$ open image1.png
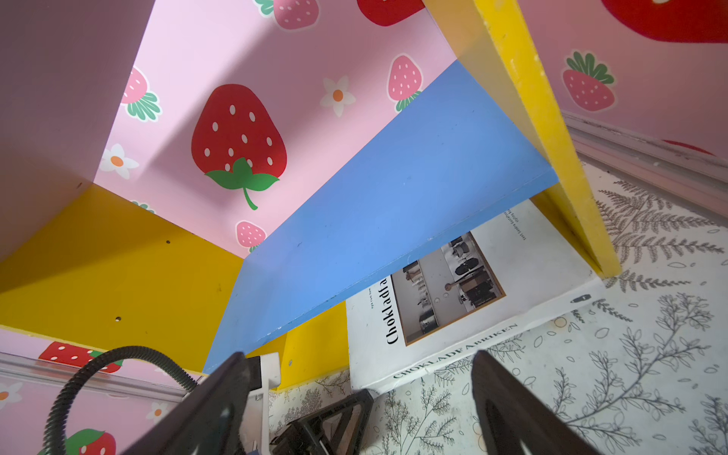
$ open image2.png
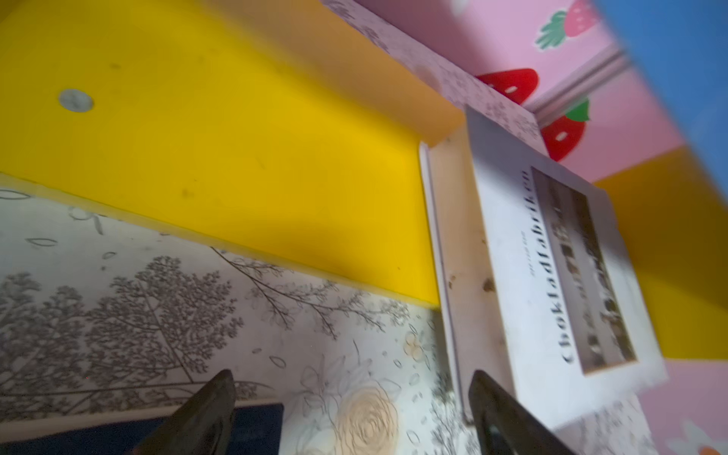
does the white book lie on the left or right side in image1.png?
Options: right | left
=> right
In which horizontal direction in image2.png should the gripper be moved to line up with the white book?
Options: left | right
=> right
